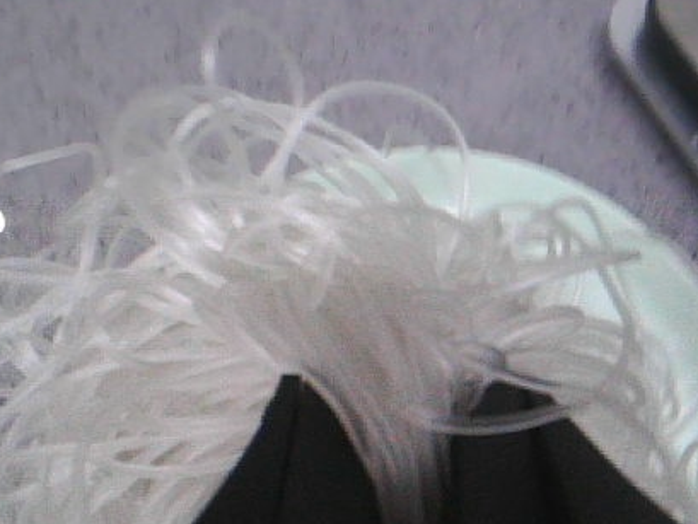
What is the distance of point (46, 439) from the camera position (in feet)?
0.75

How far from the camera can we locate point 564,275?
9.68 inches

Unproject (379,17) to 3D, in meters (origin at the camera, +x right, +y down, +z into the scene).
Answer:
(0.012, -0.097, 0.331)

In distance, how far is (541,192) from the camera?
26.8 cm

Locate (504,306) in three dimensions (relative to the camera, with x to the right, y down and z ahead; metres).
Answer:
(0.025, 0.007, 0.135)

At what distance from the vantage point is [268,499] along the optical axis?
0.09 m

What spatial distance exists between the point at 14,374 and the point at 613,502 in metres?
0.23

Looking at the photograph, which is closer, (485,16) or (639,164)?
(639,164)

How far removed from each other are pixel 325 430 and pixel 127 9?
0.28 meters

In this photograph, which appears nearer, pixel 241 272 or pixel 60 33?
pixel 241 272

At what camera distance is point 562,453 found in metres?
0.09

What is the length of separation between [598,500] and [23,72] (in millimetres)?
305

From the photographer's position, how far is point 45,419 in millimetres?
222

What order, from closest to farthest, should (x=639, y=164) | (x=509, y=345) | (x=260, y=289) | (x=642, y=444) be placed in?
(x=509, y=345), (x=260, y=289), (x=642, y=444), (x=639, y=164)

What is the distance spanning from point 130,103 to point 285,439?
24.7cm

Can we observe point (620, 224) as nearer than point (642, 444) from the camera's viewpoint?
No

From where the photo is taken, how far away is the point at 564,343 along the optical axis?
0.16 metres

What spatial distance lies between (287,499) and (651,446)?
5.86 inches

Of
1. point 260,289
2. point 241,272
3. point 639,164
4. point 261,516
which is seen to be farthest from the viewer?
point 639,164

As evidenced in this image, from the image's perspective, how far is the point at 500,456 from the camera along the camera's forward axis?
0.10 metres

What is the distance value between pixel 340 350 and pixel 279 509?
0.098 ft

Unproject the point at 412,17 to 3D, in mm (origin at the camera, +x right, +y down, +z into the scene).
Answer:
(25, -97, 329)

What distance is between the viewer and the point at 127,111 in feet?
1.04
